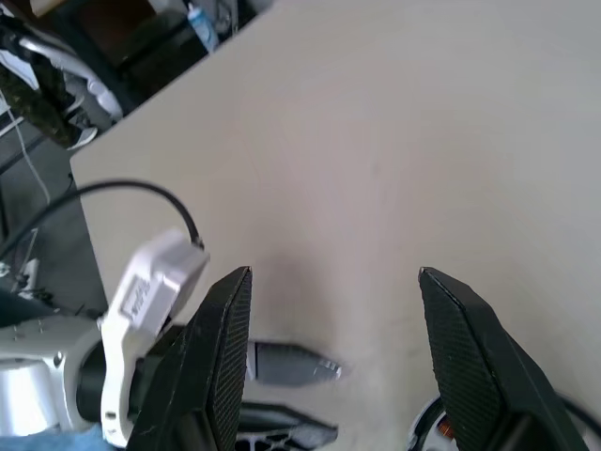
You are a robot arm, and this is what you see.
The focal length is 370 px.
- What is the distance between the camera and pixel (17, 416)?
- The distance between the camera and pixel (17, 416) comes out to 17.3 centimetres.
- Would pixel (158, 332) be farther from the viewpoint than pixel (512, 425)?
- Yes
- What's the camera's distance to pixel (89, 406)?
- Measured from the camera, pixel (89, 406) is 17.9 centimetres away.
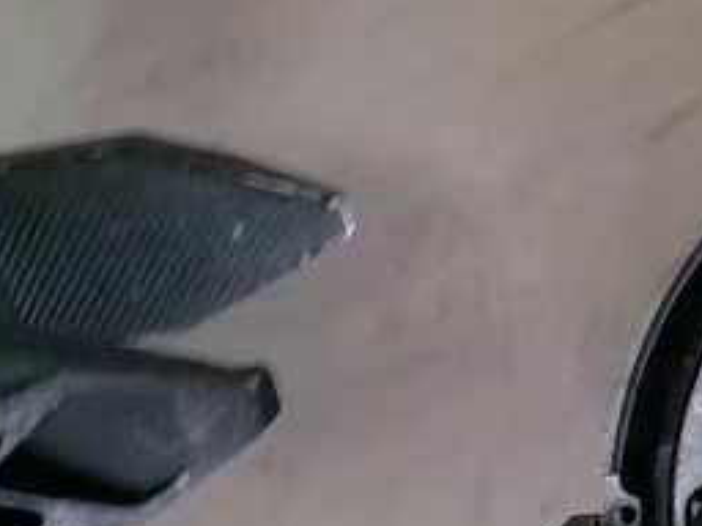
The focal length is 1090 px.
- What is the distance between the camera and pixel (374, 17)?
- The distance between the camera and pixel (374, 17) comes out to 19.2 centimetres.
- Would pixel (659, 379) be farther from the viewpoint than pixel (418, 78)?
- No
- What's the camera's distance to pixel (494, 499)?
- Measured from the camera, pixel (494, 499) is 14.9 centimetres away.
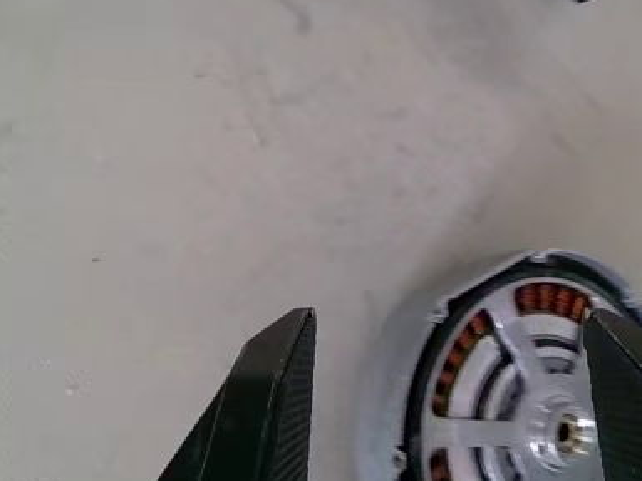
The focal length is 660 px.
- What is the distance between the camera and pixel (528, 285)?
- The distance between the camera and pixel (528, 285) comes out to 17.0 centimetres.
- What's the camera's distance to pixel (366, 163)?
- Measured from the camera, pixel (366, 163) is 19.4 centimetres away.
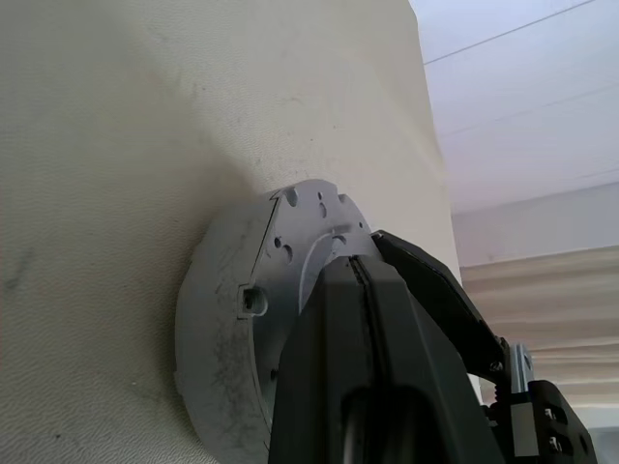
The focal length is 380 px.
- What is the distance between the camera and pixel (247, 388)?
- The distance between the camera and pixel (247, 388) comes out to 8.1 centimetres.
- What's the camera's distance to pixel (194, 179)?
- Measured from the camera, pixel (194, 179) is 11.5 centimetres away.
